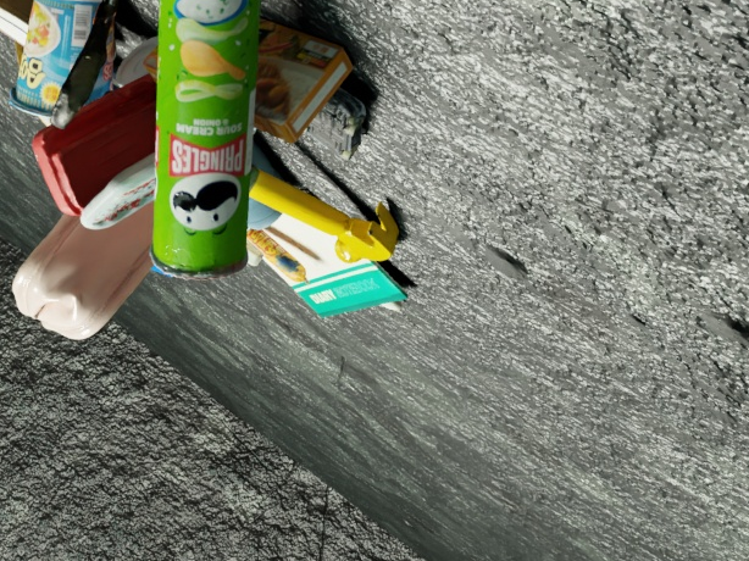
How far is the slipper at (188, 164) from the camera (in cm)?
116.9
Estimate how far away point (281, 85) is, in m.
0.82
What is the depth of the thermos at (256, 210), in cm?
105.4
